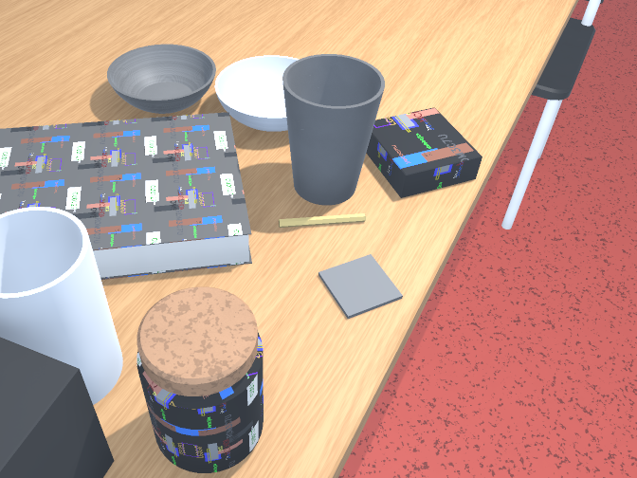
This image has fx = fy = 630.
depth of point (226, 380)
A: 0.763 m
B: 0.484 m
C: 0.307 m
C
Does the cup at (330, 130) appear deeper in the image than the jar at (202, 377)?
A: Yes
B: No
A
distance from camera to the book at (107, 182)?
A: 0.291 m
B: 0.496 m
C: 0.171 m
B
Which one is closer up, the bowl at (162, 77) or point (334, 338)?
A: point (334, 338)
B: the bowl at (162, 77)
A
